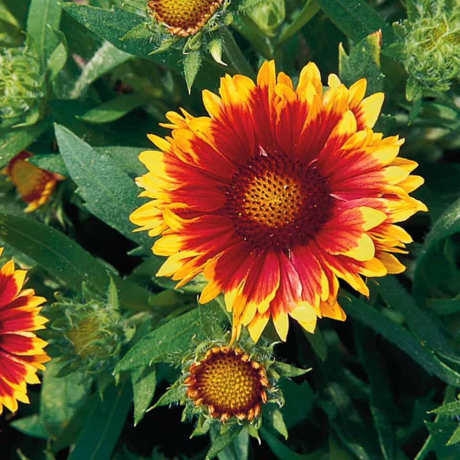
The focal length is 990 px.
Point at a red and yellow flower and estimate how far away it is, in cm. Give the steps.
Location: (279, 197)
Edge pixels: (130, 218), (419, 177)
Span in pixels = sqrt((419 - 130)^2 + (218 - 177)^2) = 292 px
Real span ≈ 7.0 cm
Depth = focal length * real span / span in pixels = 990 * 7.0 / 292 = 23.7 cm
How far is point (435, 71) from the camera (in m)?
0.259
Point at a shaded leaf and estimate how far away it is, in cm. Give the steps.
Location: (101, 184)
Edge pixels: (56, 123), (149, 247)
Span in pixels = sqrt((149 - 56)^2 + (247 - 123)^2) = 155 px
Real span ≈ 4.3 cm
Depth = focal length * real span / span in pixels = 990 * 4.3 / 155 = 27.5 cm
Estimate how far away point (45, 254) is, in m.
0.282
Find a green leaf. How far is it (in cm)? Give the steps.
Location: (137, 48)
Edge pixels: (63, 3), (218, 82)
Span in pixels = sqrt((218 - 63)^2 + (82 - 3)^2) = 174 px
Real span ≈ 4.7 cm
Depth = focal length * real span / span in pixels = 990 * 4.7 / 174 = 26.7 cm
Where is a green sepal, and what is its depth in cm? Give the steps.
Location: (191, 67)
Edge pixels: (188, 93), (195, 50)
Span in pixels = sqrt((195 - 188)^2 + (93 - 50)^2) = 44 px
Real span ≈ 1.1 cm
Depth = focal length * real span / span in pixels = 990 * 1.1 / 44 = 24.8 cm
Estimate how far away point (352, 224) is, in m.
0.230
